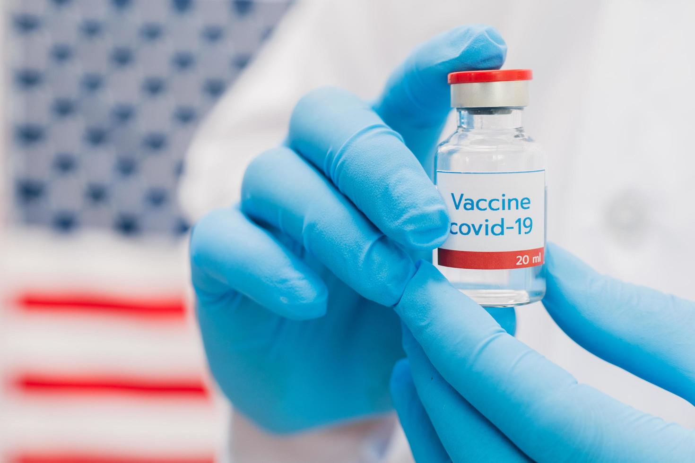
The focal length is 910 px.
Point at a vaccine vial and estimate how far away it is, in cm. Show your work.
Pixel: (492, 192)
Edges: (486, 72), (498, 304)
Size in pixels = sqrt((498 - 486)^2 + (304 - 72)^2) = 232 px
Actual size: about 5.6 cm
Distance from the camera = focal length * actual size / size in pixels = 910 * 5.6 / 232 = 22.0 cm
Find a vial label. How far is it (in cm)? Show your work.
Pixel: (493, 218)
Edges: (450, 223), (543, 214)
Size in pixels = sqrt((543 - 450)^2 + (223 - 214)^2) = 93 px
Actual size: about 2.2 cm
Distance from the camera = focal length * actual size / size in pixels = 910 * 2.2 / 93 = 21.5 cm
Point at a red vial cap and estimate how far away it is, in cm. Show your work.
Pixel: (490, 75)
Edges: (448, 78), (532, 74)
Size in pixels = sqrt((532 - 448)^2 + (78 - 74)^2) = 84 px
Actual size: about 1.9 cm
Distance from the camera = focal length * actual size / size in pixels = 910 * 1.9 / 84 = 20.6 cm
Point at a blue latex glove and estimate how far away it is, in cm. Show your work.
Pixel: (329, 245)
Edges: (246, 414), (449, 31)
Size in pixels = sqrt((449 - 246)^2 + (414 - 31)^2) = 433 px
Actual size: about 11.8 cm
Distance from the camera = focal length * actual size / size in pixels = 910 * 11.8 / 433 = 24.8 cm
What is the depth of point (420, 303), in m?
0.221
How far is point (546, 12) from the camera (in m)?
0.321
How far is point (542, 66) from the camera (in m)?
0.323
